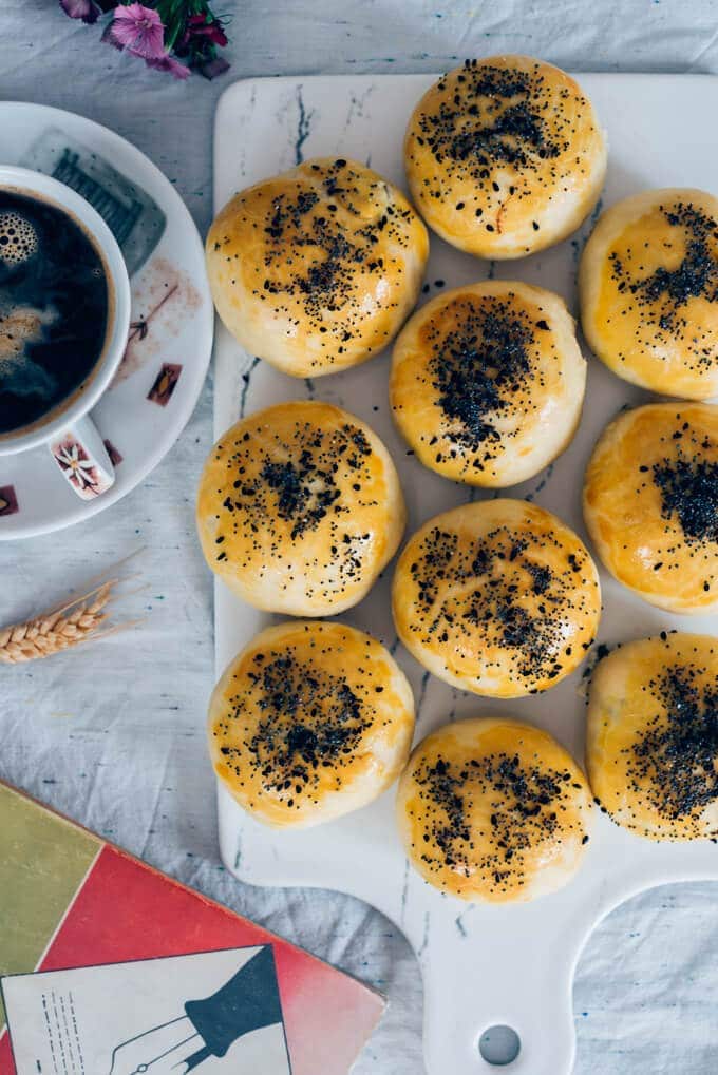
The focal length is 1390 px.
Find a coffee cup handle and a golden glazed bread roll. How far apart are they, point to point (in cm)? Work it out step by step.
Coffee cup handle: pixel (83, 459), depth ≈ 51.2 cm
Golden glazed bread roll: pixel (317, 267), depth ≈ 48.1 cm
Offset in the image plane ≈ 10.9 cm
Depth offset = 51.2 − 48.1 = 3.1 cm
Distance = √(offset in the image plane² + depth offset²) = √(10.9² + 3.1²) = 11.3 cm
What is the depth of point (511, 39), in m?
0.55
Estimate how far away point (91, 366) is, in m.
0.51
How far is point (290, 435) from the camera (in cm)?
48.8
